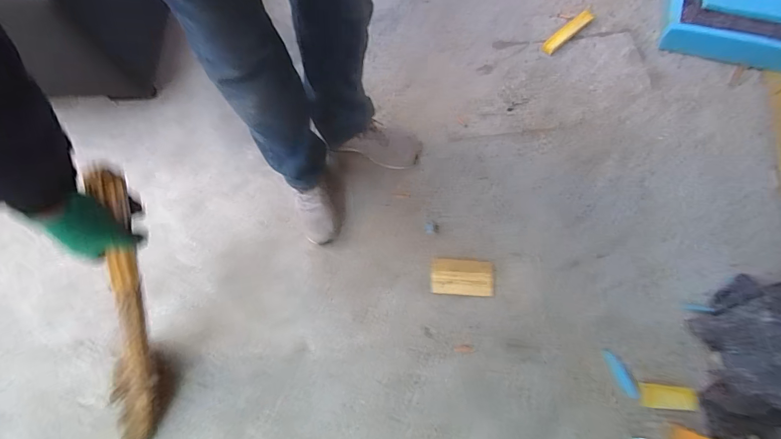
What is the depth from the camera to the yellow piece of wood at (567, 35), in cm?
113.5
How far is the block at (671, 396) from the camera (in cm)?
71.9
